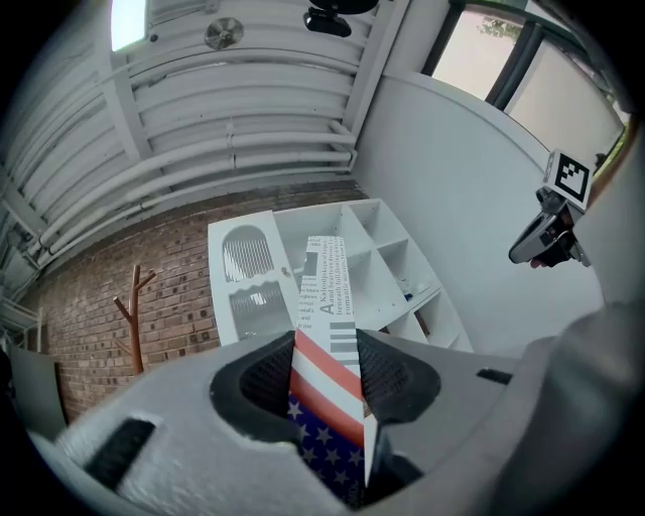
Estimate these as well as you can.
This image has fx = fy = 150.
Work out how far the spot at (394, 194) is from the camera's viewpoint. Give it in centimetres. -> 118.5 cm.
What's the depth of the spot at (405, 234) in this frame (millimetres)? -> 813 mm.
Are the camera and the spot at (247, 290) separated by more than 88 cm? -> No.
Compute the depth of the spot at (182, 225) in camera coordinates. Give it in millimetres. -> 897 mm.
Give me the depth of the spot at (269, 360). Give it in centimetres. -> 6.8 cm.
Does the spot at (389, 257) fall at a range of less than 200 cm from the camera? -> Yes.
